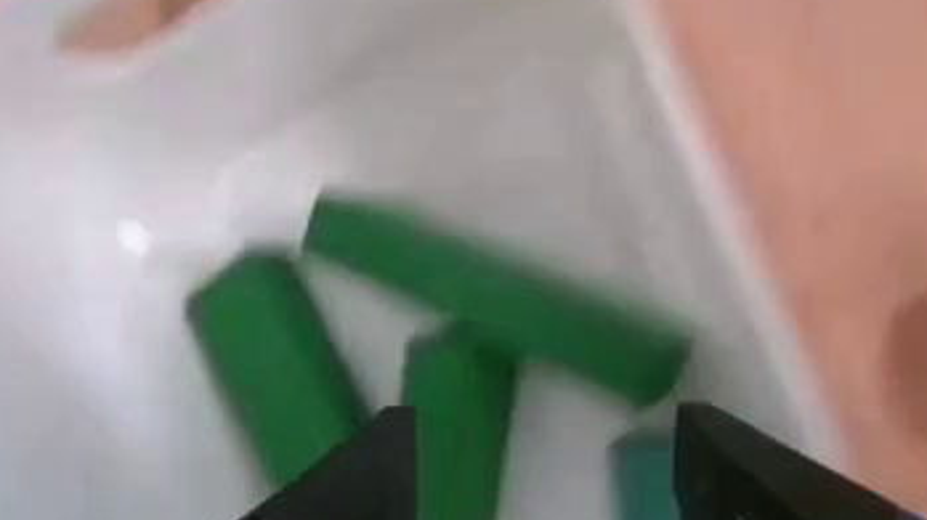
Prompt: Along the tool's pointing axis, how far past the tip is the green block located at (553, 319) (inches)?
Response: about 2.2 in

